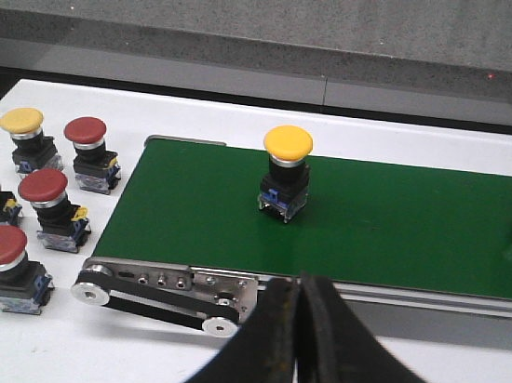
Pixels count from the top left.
If the red button @ (84, 130) were spun around to face directly toward the yellow button @ (289, 143), which side of the picture would it be facing, right or left? -> right
Does the right side of the frame lie nearer to the red button @ (84, 130) than the left side does? -> no
